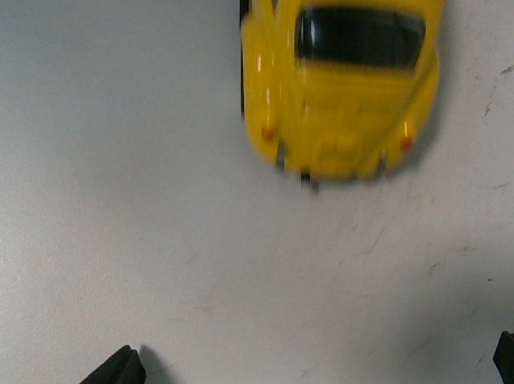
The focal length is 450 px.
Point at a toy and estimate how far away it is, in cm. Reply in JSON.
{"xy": [341, 78], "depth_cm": 8.5}
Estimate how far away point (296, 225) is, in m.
0.109
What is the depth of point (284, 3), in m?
0.084
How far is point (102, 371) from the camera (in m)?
0.089
